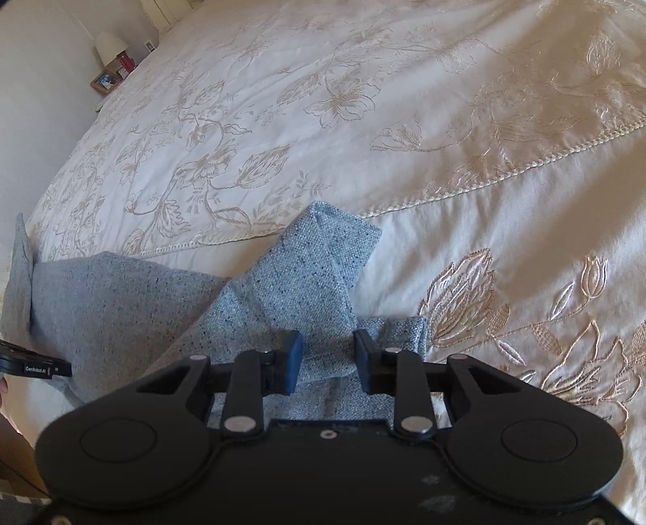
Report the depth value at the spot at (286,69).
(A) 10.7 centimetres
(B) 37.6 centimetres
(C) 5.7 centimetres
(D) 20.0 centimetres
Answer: B
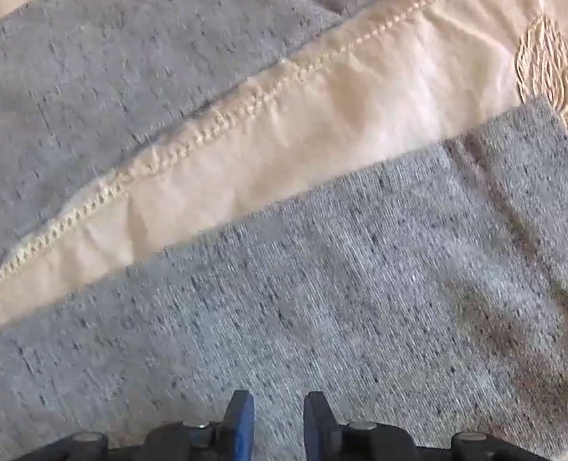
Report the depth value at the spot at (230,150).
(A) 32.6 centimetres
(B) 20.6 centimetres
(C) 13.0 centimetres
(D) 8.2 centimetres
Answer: B
